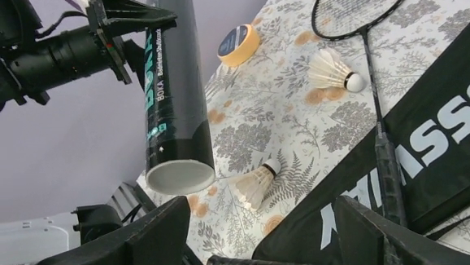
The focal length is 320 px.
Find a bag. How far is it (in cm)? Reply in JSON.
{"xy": [454, 131], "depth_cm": 36.1}
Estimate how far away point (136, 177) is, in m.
0.852
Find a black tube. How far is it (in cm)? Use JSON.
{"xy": [180, 155], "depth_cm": 28.8}
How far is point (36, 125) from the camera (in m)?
0.687
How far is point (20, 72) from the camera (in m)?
0.378
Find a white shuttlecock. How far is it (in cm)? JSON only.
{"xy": [329, 72], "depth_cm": 49.4}
